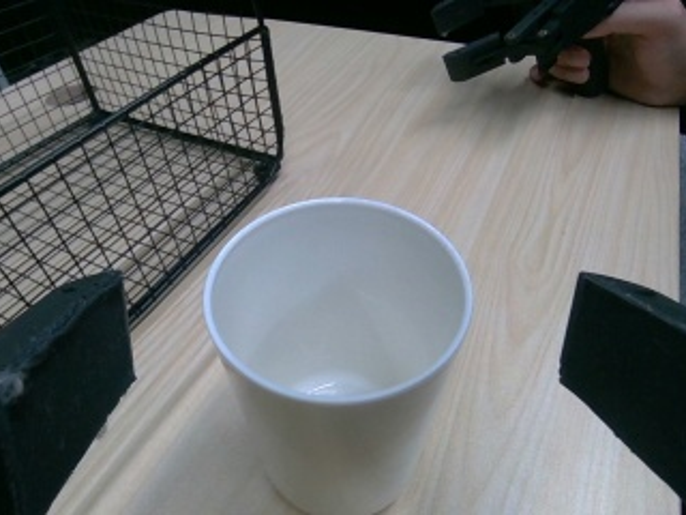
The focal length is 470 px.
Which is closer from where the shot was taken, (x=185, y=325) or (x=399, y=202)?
(x=185, y=325)

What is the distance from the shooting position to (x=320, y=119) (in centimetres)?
39.8

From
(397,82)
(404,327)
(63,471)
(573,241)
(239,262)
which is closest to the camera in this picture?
(63,471)

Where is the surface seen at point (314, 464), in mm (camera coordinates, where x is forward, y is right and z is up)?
(132, -8, -59)

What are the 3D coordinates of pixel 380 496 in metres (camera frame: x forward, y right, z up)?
(0.161, 0.013, -0.082)

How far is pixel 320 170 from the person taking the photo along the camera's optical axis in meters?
0.343

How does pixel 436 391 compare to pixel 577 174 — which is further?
pixel 577 174

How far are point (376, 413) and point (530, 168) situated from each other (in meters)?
0.282

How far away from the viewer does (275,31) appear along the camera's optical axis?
55.2 cm

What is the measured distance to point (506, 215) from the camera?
30.3cm

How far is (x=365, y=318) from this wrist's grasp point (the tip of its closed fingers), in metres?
0.075

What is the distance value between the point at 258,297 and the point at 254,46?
448mm

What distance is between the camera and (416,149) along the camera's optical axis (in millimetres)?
361

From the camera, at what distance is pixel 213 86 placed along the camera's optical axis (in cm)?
45.0

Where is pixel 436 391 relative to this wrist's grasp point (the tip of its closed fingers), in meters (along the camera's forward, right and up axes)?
(0.006, 0.023, -0.026)

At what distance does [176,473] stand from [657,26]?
1.345 ft

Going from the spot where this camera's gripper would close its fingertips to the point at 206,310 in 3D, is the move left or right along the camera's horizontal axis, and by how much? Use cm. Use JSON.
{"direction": "left", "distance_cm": 3.6}

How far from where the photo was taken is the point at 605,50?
38.6 cm

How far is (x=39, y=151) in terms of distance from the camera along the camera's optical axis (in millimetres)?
366

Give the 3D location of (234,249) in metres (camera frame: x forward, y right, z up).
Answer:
(0.139, -0.033, 0.002)

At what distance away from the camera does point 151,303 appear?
0.804 ft

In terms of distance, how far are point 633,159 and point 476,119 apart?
0.378 ft

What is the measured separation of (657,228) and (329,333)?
0.732 ft

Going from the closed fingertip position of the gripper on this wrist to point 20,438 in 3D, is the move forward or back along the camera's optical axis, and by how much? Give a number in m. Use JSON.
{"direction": "back", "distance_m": 0.060}

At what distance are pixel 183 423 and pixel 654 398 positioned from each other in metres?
0.181

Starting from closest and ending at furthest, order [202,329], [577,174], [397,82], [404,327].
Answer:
[404,327] → [202,329] → [577,174] → [397,82]

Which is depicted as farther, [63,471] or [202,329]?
[202,329]
